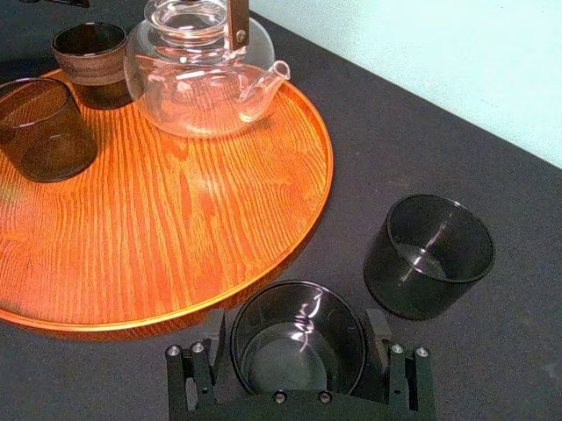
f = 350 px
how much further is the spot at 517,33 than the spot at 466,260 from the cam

Approximately 7.9 centimetres

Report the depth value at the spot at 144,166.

Approximately 30.9 centimetres

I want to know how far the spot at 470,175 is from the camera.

Approximately 31.9 centimetres

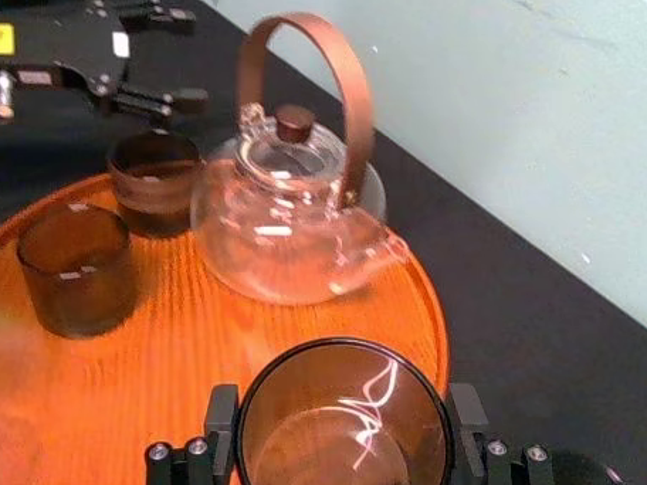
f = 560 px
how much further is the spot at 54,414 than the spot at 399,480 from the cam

Approximately 12.7 centimetres

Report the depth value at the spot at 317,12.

Approximately 64.1 centimetres

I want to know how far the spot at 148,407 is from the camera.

Approximately 33.0 centimetres

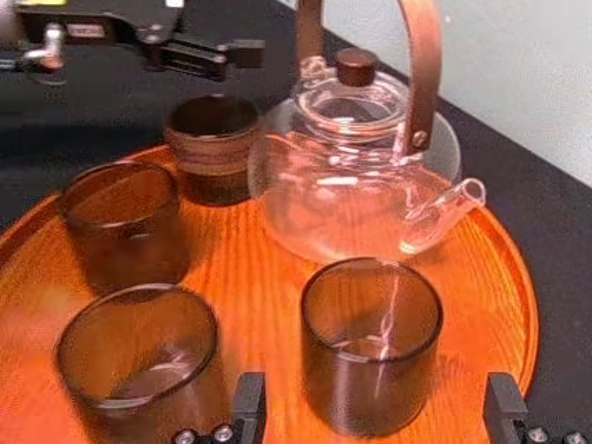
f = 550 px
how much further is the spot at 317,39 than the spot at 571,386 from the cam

Approximately 9.3 centimetres

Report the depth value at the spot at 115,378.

Approximately 28.0 centimetres

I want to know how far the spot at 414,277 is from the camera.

Approximately 26.3 centimetres

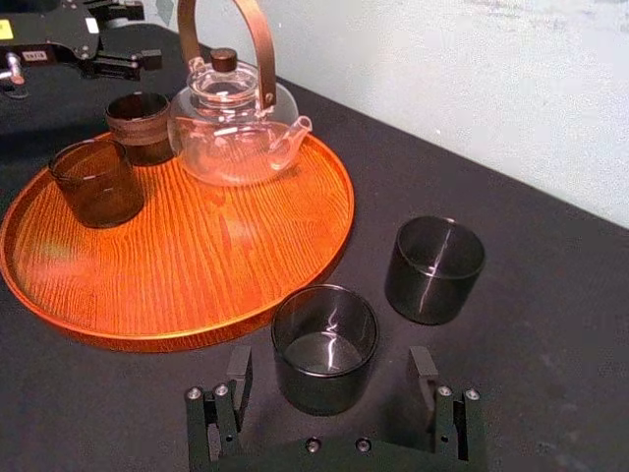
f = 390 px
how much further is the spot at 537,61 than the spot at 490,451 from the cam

Approximately 13.5 centimetres

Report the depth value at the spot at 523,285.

Approximately 32.6 centimetres

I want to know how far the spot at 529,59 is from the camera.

Approximately 37.4 centimetres

